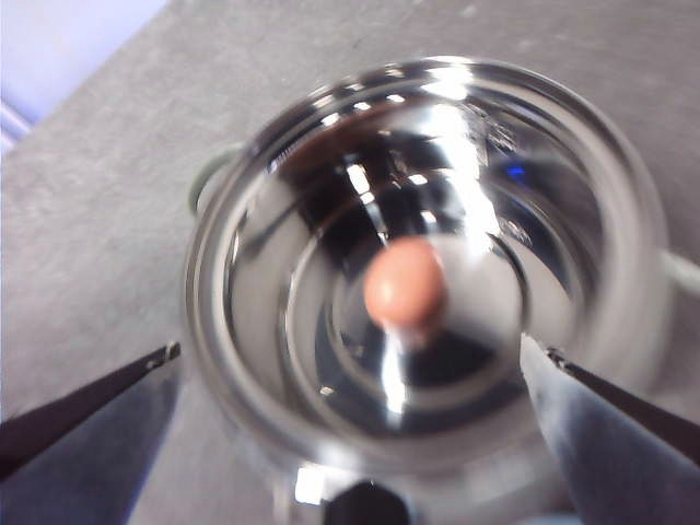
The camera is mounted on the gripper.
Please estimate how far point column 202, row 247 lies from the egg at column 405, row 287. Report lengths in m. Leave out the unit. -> 0.115
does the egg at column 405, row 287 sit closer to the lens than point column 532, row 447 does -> No.
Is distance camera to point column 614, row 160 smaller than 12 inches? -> Yes.
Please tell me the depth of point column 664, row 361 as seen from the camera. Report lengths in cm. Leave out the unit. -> 30.7
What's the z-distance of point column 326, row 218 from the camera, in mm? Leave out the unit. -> 327
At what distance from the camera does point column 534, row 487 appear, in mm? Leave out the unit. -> 265
